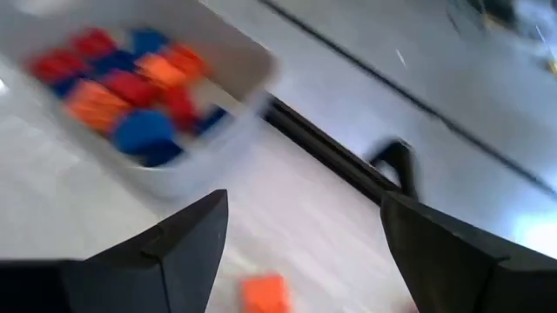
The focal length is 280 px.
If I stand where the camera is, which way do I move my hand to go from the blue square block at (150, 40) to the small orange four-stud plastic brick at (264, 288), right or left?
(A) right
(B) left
A
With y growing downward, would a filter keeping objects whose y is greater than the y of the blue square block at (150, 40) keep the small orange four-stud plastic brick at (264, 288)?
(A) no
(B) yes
B
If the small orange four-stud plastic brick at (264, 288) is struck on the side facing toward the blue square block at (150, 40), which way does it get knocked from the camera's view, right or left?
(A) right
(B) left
A
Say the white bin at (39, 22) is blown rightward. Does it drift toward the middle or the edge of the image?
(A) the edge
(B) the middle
B
